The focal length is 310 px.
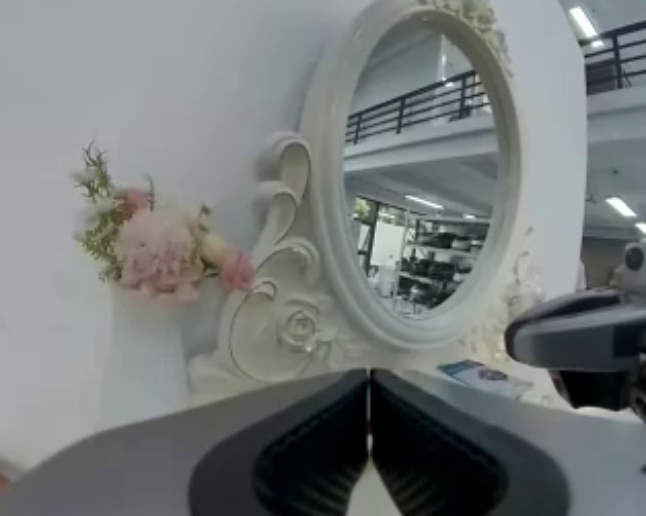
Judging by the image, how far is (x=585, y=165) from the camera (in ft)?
2.979

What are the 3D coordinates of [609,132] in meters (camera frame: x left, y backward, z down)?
(-2.806, -2.125, -1.187)

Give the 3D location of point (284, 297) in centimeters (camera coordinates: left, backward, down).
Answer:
(4.9, -40.2, 5.0)

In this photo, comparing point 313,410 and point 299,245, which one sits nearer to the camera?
point 313,410

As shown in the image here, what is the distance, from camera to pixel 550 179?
71.6 cm

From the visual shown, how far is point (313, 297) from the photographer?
41.6 cm

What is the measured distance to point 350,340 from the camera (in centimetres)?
45.5

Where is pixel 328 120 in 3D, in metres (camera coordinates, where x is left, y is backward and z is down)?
(-0.004, -0.374, -0.176)

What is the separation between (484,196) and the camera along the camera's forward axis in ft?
2.059

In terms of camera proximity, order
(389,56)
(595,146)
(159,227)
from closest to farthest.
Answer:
1. (159,227)
2. (389,56)
3. (595,146)

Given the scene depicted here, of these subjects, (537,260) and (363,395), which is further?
(537,260)

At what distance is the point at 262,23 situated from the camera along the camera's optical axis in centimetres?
34.9

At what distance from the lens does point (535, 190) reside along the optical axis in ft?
2.149

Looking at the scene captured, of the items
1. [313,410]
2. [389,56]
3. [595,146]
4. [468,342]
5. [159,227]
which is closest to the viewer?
[313,410]

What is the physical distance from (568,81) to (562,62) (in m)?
0.075

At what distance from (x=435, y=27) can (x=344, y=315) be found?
0.552 m

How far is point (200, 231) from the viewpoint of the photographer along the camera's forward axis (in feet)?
1.030

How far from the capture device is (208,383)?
36.6cm

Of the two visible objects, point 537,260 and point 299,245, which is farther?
point 537,260

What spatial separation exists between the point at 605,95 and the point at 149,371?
3862 mm

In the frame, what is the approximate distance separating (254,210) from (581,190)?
1.164 m

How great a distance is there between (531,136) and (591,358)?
73.2 cm

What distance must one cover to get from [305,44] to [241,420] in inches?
17.64
